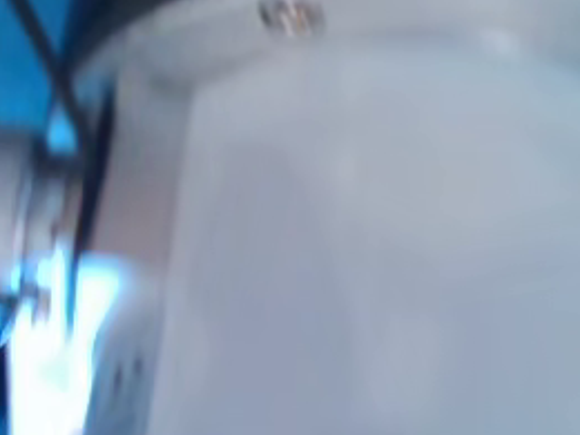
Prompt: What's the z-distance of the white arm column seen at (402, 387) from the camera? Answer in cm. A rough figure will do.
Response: 16

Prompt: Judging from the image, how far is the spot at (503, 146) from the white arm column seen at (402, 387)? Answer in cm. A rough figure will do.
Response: 4

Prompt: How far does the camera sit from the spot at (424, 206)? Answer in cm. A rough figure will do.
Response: 17

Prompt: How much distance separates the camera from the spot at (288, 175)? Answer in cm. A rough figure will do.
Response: 18

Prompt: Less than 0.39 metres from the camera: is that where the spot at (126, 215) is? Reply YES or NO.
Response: YES.

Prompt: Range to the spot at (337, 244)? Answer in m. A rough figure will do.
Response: 0.17

